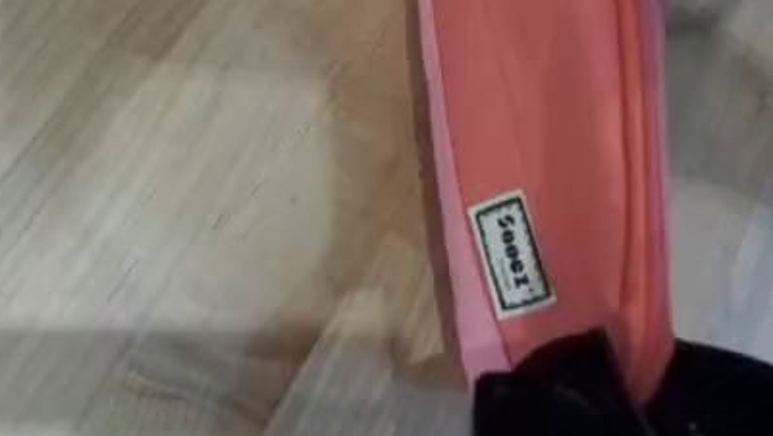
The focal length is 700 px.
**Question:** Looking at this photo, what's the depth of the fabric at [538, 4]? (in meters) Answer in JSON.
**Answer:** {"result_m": 0.195}

